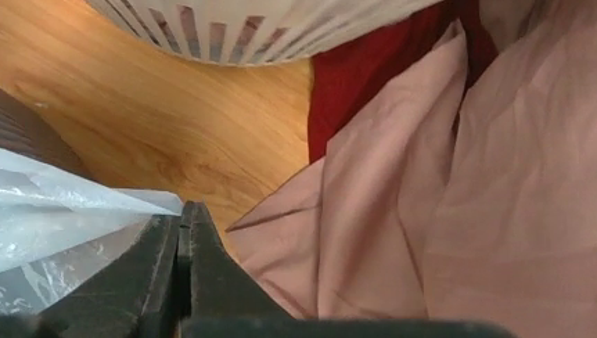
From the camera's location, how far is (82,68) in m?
0.429

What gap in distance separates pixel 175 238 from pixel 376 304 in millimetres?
316

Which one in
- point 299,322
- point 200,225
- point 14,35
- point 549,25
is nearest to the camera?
point 299,322

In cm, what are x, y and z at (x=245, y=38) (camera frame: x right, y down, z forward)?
(-2.4, -6.0, 26.8)

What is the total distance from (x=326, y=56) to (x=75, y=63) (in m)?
0.188

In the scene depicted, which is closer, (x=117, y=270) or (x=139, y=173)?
(x=117, y=270)

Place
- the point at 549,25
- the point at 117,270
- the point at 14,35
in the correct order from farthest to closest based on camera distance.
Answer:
the point at 14,35
the point at 549,25
the point at 117,270

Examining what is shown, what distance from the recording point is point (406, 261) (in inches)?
16.60

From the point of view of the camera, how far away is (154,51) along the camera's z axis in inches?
17.20

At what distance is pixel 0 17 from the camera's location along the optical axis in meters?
0.419

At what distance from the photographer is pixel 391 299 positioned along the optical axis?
0.413 m

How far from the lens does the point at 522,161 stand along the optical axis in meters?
0.308

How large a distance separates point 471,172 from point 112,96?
0.256 m

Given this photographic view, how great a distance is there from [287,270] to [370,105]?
131 millimetres

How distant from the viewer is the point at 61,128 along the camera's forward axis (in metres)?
0.426

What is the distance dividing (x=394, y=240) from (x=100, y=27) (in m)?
0.265

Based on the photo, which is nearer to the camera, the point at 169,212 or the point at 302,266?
the point at 169,212

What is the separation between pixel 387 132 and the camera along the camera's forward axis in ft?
1.349

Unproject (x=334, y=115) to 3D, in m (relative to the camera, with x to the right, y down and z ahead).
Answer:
(0.025, -0.040, 0.451)

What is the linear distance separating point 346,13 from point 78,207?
12.4 centimetres

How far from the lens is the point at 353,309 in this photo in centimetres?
40.7

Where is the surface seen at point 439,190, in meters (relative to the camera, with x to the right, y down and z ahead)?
(0.095, 0.014, 0.431)
